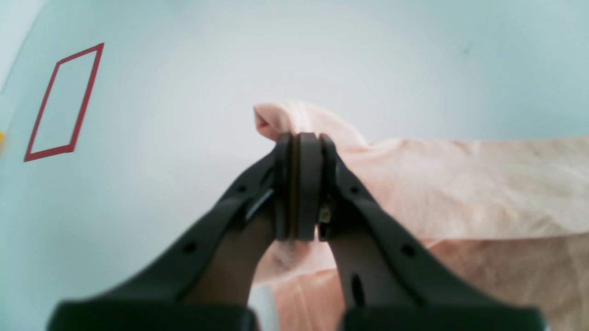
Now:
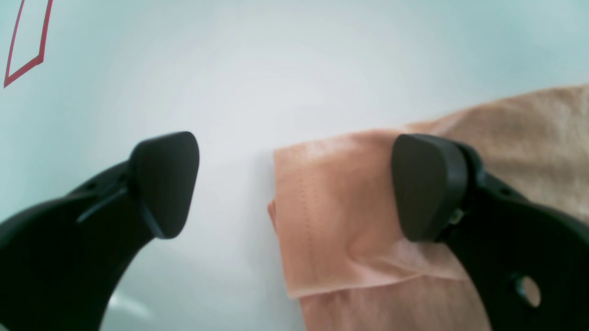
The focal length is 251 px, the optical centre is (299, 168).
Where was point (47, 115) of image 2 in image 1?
[67, 190]
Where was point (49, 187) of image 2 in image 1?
[51, 256]
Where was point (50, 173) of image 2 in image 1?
[56, 243]
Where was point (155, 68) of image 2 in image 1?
[172, 167]
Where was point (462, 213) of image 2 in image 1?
on the gripper
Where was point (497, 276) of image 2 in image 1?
on the gripper
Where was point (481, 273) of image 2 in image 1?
on the gripper
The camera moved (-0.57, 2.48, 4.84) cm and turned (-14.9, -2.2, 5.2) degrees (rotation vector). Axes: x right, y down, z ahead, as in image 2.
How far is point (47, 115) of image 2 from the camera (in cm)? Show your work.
In image 1: (67, 190)
Lens distortion: small
With the camera's turn undone = (67, 190) rotated by (14.9, 2.2, -5.2) degrees = (84, 145)
Disparity in x = 84 - 47 = 37 px
Pixels from centre = 84 - 299 = -215 px
Depth = (focal length * move right - pixels from centre * move ahead) / disparity = (251 * (-0.57) - (-215) * 4.84) / 37 = (-143.07 - (-1040.6)) / 37 = 897.53 / 37 = 24.3 cm
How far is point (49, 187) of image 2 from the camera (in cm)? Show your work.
In image 1: (51, 256)
Lens distortion: small
With the camera's turn undone = (51, 256) rotated by (14.9, 2.2, -5.2) degrees = (89, 205)
Disparity in x = 89 - 49 = 40 px
Pixels from centre = 89 - 299 = -210 px
Depth = (focal length * move right - pixels from centre * move ahead) / disparity = (251 * (-0.57) - (-210) * 4.84) / 40 = (-143.07 - (-1016.4)) / 40 = 873.33 / 40 = 21.8 cm
